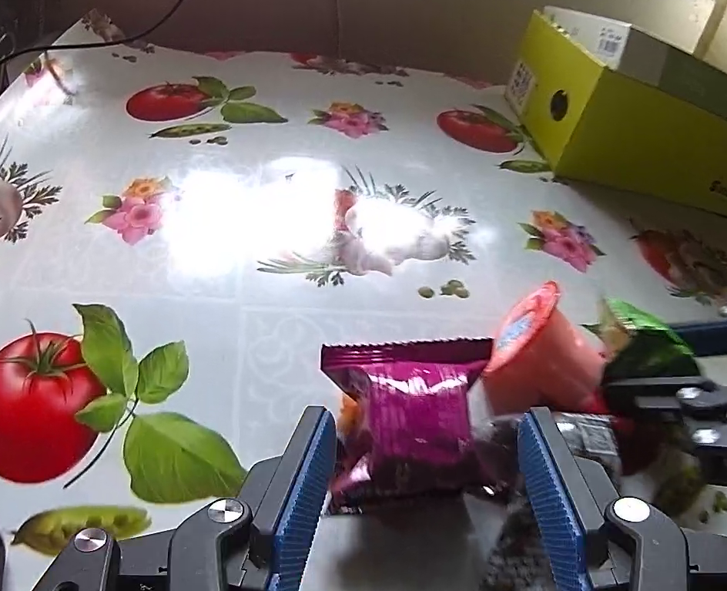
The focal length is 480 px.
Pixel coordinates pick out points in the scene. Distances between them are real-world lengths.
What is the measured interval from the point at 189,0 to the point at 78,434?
0.49 metres

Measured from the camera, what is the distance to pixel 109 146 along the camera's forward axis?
268 mm

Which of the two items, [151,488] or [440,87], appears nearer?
[151,488]

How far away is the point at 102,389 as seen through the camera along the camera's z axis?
0.535 feet

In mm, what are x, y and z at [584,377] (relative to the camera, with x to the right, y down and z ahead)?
(89, 33, 174)

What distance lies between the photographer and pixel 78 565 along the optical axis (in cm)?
6.0

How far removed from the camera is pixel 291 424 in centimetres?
16.9

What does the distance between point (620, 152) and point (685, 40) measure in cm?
34.8

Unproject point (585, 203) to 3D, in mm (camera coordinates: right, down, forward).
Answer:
(160, -68, 313)

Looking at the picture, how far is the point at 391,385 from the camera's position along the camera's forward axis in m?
0.15

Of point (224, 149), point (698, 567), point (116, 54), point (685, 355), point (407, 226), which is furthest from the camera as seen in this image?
point (116, 54)

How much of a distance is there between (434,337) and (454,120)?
8.99 inches

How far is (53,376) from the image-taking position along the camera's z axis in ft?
0.53

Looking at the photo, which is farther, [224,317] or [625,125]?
[625,125]

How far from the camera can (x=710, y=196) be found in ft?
1.13

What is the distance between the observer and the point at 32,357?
164mm

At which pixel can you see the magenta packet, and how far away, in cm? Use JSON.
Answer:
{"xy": [417, 413], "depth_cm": 14.4}
